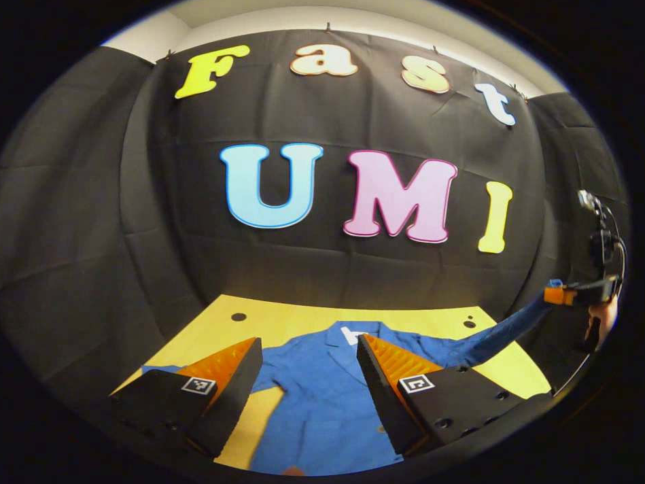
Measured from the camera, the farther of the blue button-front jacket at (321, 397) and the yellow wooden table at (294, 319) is the yellow wooden table.
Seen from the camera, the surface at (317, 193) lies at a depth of 67.2 centimetres.
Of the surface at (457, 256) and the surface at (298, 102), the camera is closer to the surface at (298, 102).
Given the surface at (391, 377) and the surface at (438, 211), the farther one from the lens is the surface at (438, 211).
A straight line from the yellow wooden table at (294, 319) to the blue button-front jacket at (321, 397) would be 37.7 centimetres long.
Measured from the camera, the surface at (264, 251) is 74.7 centimetres away.
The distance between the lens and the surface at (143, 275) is 67.4 centimetres.
